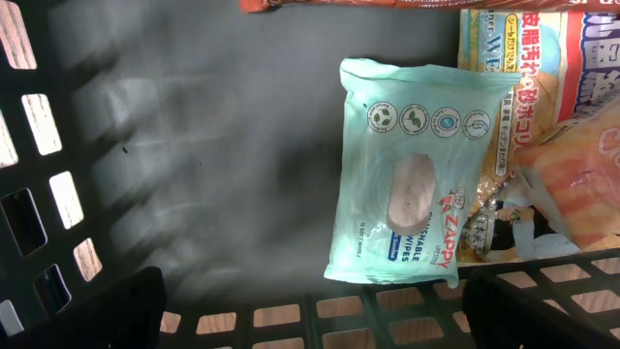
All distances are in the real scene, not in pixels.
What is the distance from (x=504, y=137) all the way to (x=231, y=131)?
142mm

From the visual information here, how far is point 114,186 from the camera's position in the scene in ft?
0.539

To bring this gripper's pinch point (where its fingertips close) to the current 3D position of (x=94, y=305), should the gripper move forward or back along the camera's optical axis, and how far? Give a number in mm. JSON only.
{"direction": "back", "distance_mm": 24}

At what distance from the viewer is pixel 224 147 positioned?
0.168 meters

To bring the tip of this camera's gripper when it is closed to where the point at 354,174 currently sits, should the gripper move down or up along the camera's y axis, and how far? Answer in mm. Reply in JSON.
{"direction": "up", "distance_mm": 34}

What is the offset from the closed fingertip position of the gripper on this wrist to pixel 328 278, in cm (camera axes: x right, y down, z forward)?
(1.1, 2.9, 9.5)

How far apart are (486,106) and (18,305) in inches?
8.43

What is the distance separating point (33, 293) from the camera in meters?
0.123

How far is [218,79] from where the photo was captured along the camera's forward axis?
0.520 ft

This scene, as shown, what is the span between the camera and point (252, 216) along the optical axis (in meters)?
0.181

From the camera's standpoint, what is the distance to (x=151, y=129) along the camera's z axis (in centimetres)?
16.1

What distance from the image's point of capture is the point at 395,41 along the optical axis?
16.1cm

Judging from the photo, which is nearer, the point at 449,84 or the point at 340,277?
the point at 449,84

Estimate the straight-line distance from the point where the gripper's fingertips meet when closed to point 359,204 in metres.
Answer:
0.076

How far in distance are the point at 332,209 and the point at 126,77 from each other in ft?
0.416

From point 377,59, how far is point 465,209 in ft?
0.299

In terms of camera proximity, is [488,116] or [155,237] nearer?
[488,116]

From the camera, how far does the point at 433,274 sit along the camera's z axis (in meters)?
0.175

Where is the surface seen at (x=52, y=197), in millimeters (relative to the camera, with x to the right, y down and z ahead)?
(-112, 10, 135)

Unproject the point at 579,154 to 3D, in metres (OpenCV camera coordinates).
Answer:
(0.118, -0.009, 0.137)

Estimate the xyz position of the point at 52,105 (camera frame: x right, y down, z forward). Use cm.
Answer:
(-11.5, -3.1, 13.8)

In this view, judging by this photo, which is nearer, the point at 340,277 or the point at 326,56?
the point at 326,56

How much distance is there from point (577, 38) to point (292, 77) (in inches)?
5.40

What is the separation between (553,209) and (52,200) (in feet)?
0.750

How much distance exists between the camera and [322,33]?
0.157m
